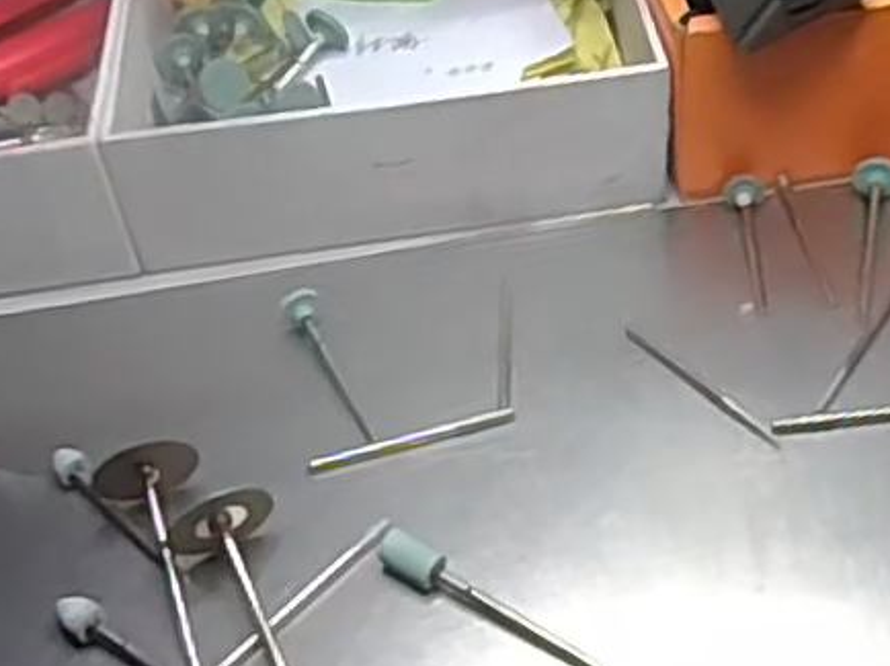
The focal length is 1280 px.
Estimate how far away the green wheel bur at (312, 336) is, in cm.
27.7
